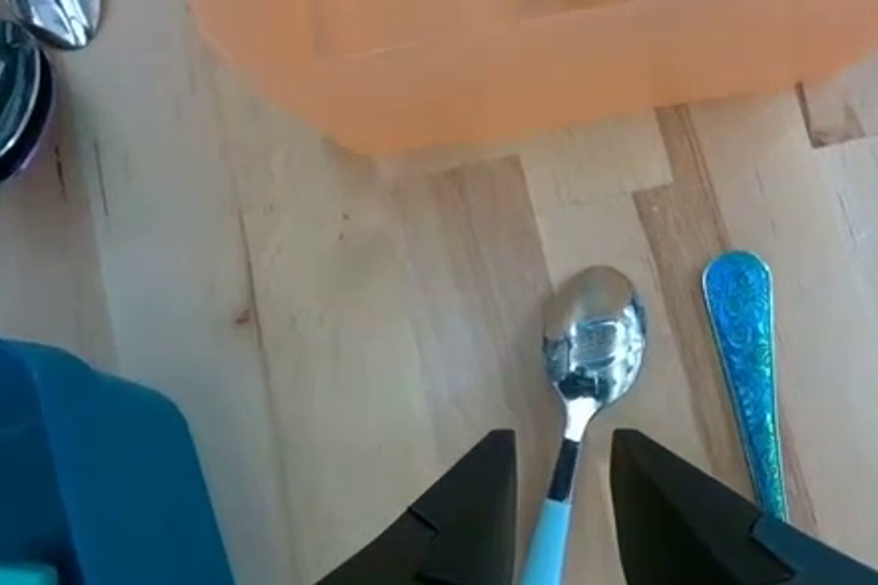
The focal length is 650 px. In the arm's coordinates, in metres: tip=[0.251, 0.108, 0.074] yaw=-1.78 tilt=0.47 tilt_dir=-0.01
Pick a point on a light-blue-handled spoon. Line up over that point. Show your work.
Light-blue-handled spoon: at (592, 349)
Where the gripper would land: (580, 445)
Gap right in the picture ≈ 0.003 m
Gap up in the picture ≈ 0.028 m
Picture right, in the arm's axes = (cos(yaw), sin(yaw)) = (cos(-1.78), sin(-1.78)) = (-0.208, -0.978)
Picture up, in the arm's axes = (-sin(yaw), cos(yaw)) = (0.978, -0.208)
Move = gap right × picture right + gap up × picture up = 0.003 × (-0.208, -0.978) + 0.028 × (0.978, -0.208) = (0.027, -0.009) m
Target = tip + move = (0.251, 0.108) + (0.027, -0.009) = (0.278, 0.099) m
Distance to move = √(0.027² + (-0.009)²) = 0.028 m
Lined up already (within 0.02 m)? 0.028 ≥ 0.02, so no
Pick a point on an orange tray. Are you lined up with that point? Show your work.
Orange tray: at (540, 72)
Where the gripper would land: (580, 445)
Gap right in the picture ≈ -0.009 m
Gap up in the picture ≈ 0.091 m
Picture right, in the arm's axes = (cos(yaw), sin(yaw)) = (cos(-1.78), sin(-1.78)) = (-0.208, -0.978)
Picture up, in the arm's axes = (-sin(yaw), cos(yaw)) = (0.978, -0.208)
Move = gap right × picture right + gap up × picture up = -0.009 × (-0.208, -0.978) + 0.091 × (0.978, -0.208) = (0.091, -0.010) m
Target = tip + move = (0.251, 0.108) + (0.091, -0.010) = (0.342, 0.098) m
Distance to move = √(0.091² + (-0.010)²) = 0.092 m
Lined up (within 0.02 m)? 0.092 ≥ 0.02, so no
